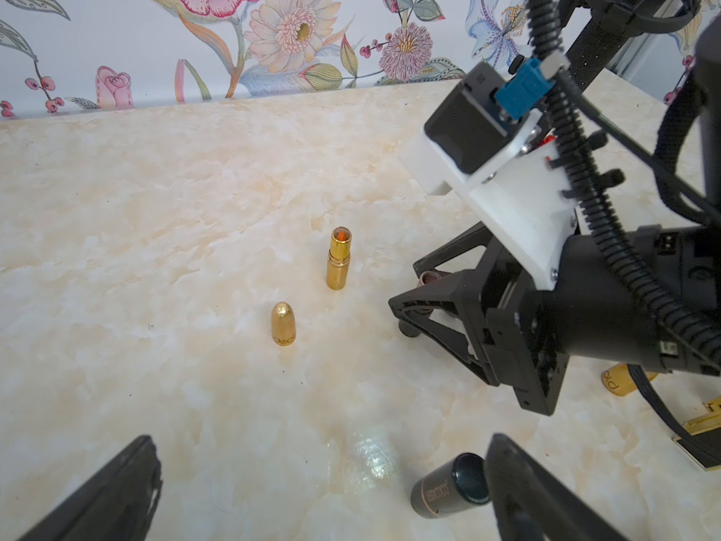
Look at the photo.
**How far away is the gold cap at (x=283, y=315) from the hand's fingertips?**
The gap is 6.0 inches.

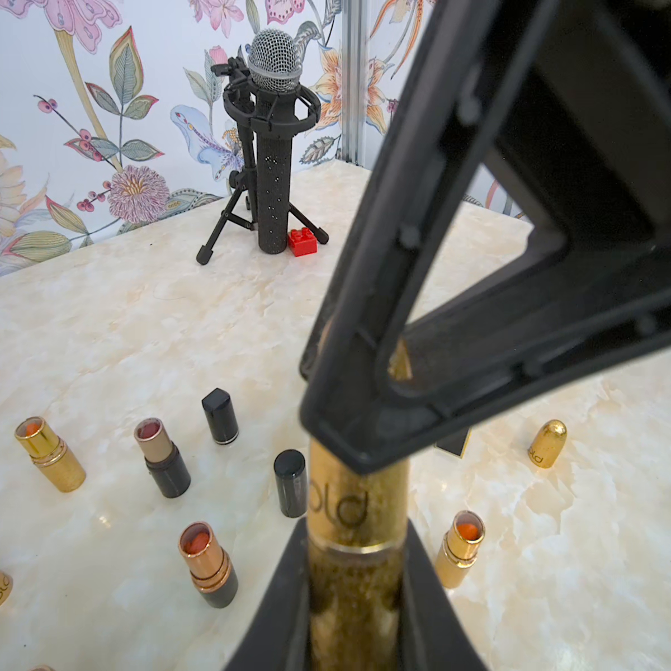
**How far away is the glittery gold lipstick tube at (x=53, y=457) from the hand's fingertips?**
The gap is 9.9 inches.

